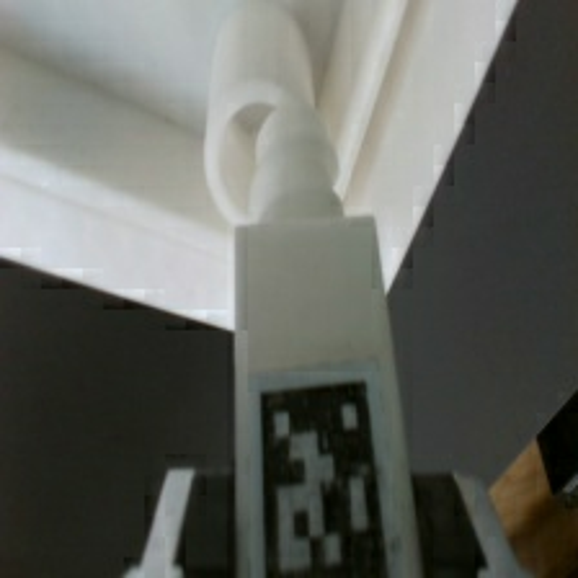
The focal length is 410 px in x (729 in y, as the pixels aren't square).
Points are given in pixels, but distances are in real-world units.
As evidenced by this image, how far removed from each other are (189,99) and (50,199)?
0.148ft

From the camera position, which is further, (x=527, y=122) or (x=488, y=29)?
(x=527, y=122)

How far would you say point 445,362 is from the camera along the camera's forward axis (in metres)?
0.210

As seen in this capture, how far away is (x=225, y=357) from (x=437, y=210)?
105mm

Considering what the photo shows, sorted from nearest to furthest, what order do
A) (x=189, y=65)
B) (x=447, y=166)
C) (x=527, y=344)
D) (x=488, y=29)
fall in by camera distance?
(x=488, y=29)
(x=189, y=65)
(x=447, y=166)
(x=527, y=344)

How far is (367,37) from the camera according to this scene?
11.0 centimetres

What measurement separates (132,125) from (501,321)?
170 millimetres

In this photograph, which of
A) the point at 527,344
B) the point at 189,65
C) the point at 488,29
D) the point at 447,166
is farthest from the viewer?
the point at 527,344

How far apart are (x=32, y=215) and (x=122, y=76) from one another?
0.036 meters

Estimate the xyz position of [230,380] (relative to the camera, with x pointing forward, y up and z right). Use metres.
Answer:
(0.210, -0.028, -0.032)

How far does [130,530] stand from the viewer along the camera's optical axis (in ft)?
0.916

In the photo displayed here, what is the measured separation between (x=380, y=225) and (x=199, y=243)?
57 millimetres

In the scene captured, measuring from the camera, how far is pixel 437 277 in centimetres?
18.3

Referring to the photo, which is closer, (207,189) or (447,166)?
(207,189)

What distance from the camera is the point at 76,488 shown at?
0.828ft

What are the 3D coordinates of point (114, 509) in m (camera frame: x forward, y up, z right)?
(0.266, -0.082, -0.116)

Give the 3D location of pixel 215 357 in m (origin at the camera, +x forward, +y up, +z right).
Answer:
(0.200, -0.020, -0.038)

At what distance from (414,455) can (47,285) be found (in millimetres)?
202

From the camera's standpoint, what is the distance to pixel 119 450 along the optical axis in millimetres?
235

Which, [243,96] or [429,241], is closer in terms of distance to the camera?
[243,96]

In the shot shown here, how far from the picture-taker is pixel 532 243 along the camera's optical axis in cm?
17.6

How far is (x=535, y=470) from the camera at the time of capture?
1632mm

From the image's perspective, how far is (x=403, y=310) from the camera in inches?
7.53
